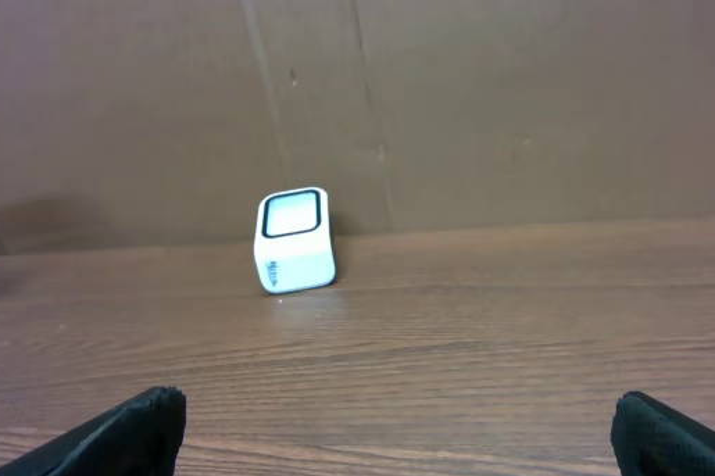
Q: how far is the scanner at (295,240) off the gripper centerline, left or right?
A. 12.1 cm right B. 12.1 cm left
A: B.
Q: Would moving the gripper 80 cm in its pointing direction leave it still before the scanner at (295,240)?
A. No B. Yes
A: A.
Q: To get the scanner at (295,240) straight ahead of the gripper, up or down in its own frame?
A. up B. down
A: B.
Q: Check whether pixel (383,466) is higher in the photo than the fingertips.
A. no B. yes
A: A.
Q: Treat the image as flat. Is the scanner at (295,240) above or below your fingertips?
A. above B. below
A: A.
